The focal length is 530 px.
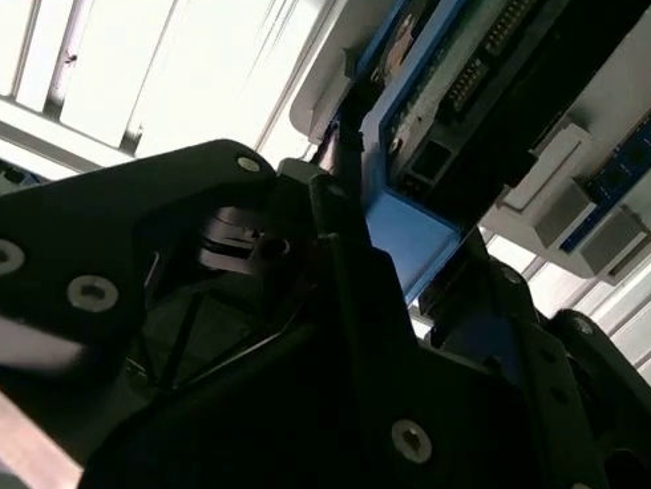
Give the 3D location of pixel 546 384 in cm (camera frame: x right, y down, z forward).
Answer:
(3.7, 2.4, 8.7)

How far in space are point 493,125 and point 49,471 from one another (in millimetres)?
93

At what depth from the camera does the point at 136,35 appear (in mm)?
250

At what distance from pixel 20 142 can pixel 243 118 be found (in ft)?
0.395

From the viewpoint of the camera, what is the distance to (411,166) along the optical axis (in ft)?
0.372

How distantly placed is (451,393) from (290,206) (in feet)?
0.174

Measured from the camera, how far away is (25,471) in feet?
0.218

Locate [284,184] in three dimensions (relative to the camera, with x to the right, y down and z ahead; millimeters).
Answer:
(-9, -14, 119)

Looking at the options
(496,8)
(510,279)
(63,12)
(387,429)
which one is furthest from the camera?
(63,12)

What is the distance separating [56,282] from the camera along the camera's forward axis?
0.228 ft

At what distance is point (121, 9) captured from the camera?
0.800 feet

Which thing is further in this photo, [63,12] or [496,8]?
[63,12]

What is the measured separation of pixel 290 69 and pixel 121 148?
103mm

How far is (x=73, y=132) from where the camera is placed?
27.8cm

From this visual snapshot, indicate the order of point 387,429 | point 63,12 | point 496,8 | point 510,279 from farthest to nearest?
point 63,12 > point 510,279 > point 496,8 > point 387,429

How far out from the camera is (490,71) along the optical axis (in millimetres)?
102

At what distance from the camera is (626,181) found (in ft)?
0.816

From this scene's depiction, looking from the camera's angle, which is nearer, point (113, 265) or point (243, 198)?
point (113, 265)

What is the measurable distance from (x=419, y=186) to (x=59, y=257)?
72 millimetres

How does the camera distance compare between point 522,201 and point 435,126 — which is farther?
point 522,201

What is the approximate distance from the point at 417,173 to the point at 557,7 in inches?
1.66

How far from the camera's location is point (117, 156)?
28.6 centimetres

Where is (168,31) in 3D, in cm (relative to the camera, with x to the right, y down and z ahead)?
(-7.5, -10.1, 24.8)
